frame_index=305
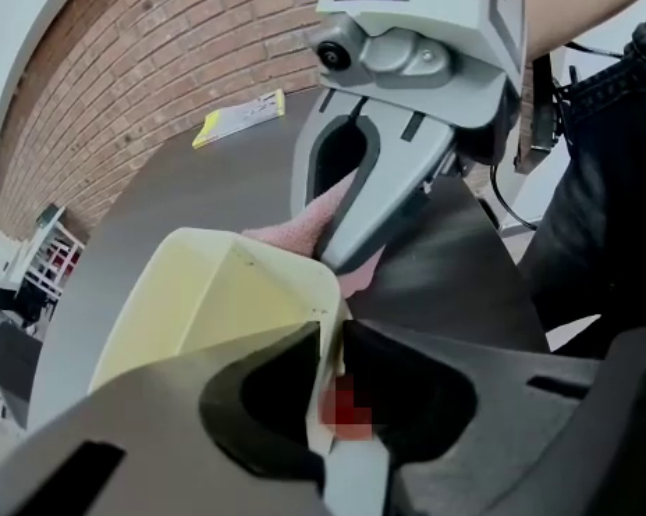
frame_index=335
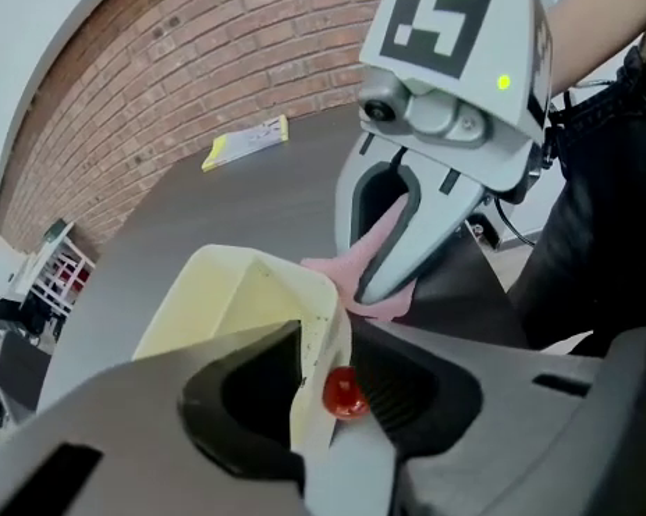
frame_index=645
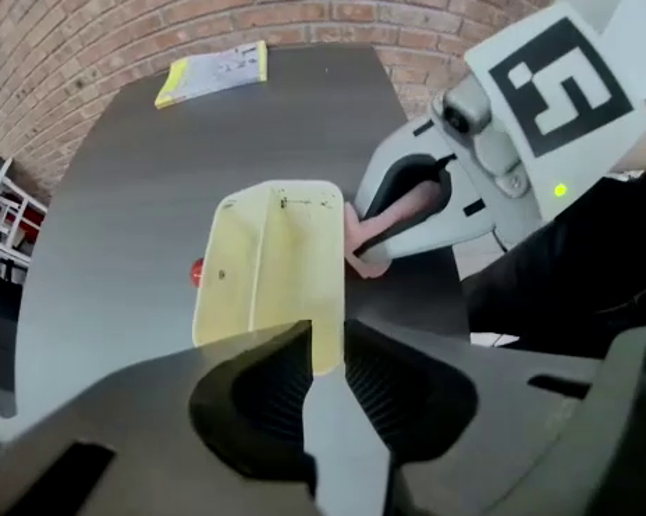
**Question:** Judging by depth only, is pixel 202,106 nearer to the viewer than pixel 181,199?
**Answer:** no

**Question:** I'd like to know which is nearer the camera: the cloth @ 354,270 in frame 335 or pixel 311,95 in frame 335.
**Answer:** the cloth @ 354,270 in frame 335

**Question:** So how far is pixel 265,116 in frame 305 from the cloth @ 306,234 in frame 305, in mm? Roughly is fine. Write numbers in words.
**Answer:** four hundred eighty-six millimetres

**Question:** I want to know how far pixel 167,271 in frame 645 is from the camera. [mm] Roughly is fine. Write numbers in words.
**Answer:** two hundred thirty-three millimetres

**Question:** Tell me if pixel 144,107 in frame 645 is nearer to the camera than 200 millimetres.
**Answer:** no

